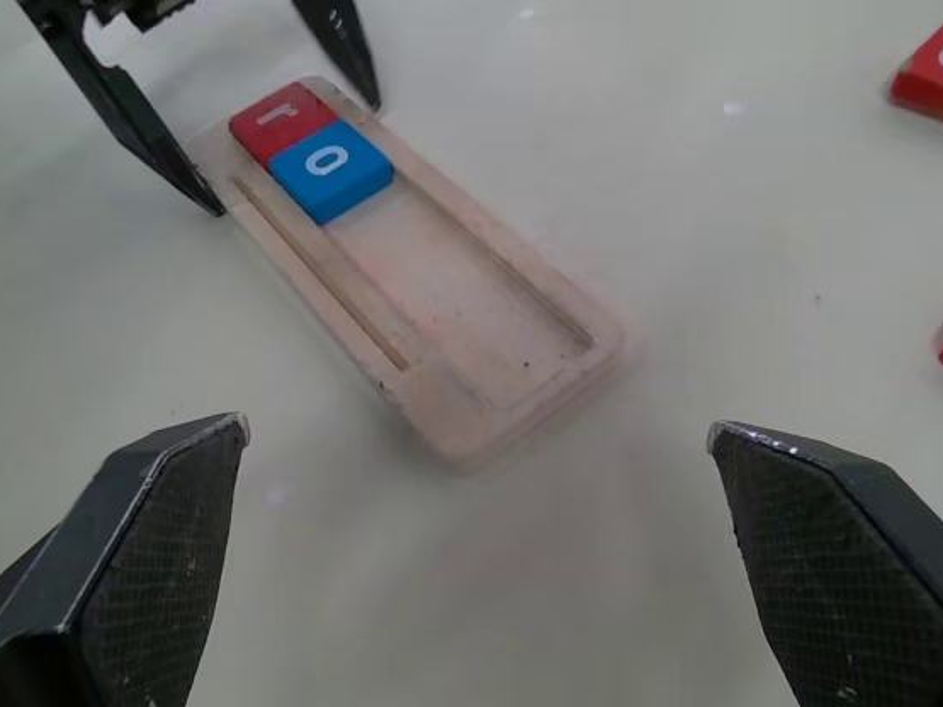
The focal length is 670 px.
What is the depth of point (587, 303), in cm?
17.9
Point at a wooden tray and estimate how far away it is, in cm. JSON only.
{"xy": [471, 335], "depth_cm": 18.2}
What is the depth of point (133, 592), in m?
0.065
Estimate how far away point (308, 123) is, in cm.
23.8
